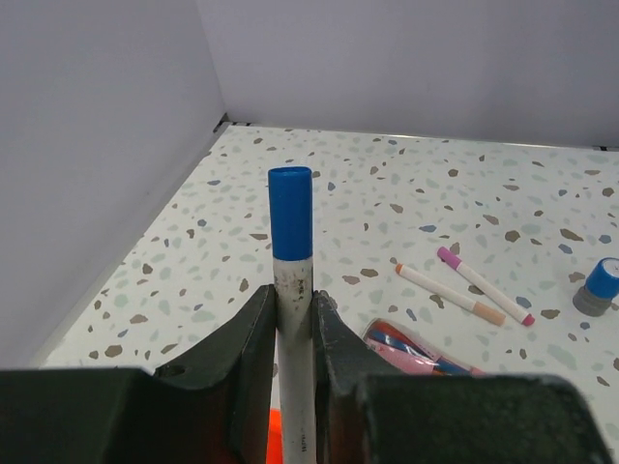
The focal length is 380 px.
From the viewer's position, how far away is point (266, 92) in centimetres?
70.6

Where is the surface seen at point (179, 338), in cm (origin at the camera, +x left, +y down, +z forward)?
(14.6, 11.1, 40.2)

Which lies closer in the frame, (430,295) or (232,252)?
(430,295)

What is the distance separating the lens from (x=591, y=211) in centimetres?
47.2

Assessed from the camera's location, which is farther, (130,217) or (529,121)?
(529,121)

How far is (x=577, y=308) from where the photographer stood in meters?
0.380

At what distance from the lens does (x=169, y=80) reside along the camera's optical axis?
0.587 meters

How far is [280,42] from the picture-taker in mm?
632

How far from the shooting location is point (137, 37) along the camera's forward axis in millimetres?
514

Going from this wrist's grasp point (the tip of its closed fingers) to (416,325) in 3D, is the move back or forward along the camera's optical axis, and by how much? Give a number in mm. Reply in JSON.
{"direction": "forward", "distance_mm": 239}

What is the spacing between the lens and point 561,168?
1.750 ft

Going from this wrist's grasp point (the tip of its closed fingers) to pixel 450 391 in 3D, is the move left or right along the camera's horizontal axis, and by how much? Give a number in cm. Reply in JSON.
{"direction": "right", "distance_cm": 2.0}

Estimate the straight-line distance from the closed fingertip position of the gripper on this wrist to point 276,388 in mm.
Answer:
239

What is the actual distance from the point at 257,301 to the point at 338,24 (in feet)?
1.909

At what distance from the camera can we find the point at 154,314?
42.6 cm

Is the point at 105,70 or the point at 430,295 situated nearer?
the point at 430,295

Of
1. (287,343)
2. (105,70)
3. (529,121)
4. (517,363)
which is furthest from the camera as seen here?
(529,121)

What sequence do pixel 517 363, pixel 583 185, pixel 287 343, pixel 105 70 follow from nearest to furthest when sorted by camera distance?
pixel 287 343 → pixel 517 363 → pixel 105 70 → pixel 583 185

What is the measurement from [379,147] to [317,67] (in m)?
0.181

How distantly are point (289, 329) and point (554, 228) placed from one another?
17.40 inches

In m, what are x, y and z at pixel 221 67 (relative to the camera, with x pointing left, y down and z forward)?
(0.176, -0.312, 0.696)

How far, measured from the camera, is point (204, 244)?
497 millimetres

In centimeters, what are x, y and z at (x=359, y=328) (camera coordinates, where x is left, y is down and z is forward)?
(-4.5, 9.7, 39.1)

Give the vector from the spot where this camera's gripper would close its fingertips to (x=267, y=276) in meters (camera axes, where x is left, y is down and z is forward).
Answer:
(0.049, 0.025, 0.301)

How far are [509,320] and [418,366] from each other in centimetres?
13.1

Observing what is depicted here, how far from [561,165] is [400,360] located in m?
0.413

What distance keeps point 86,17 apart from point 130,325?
0.361 metres
